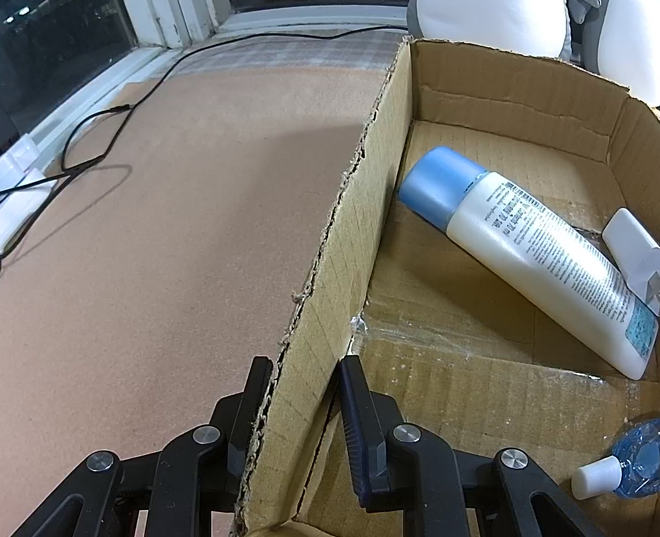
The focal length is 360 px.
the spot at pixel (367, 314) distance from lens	5.8 in
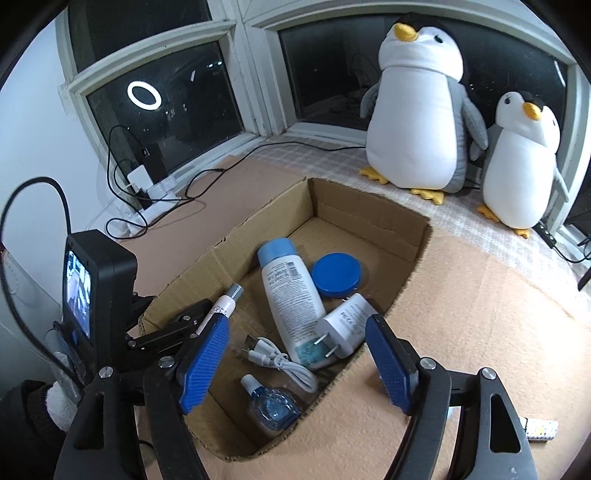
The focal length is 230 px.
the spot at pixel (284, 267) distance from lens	9.0 in
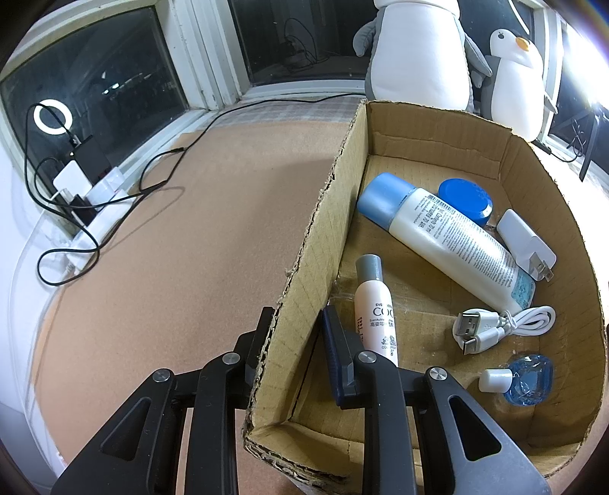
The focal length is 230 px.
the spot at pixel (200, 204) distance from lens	8.9 in
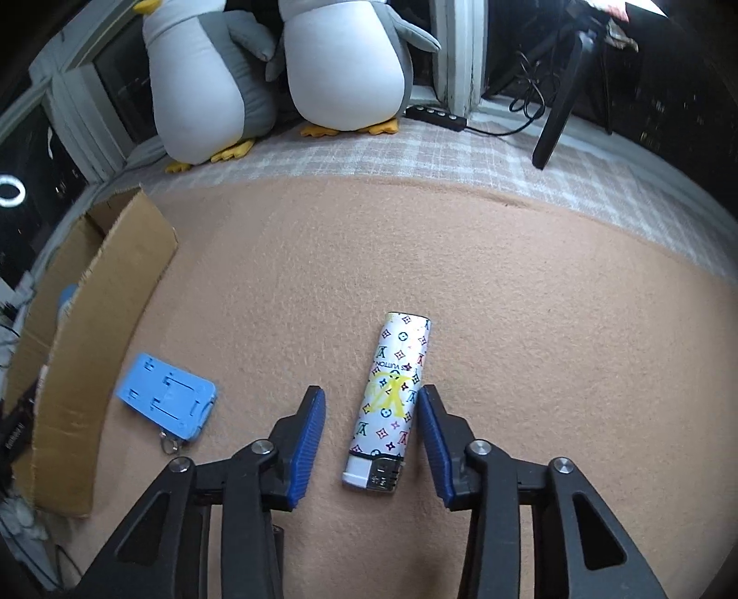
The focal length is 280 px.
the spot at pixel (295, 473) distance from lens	2.7 in
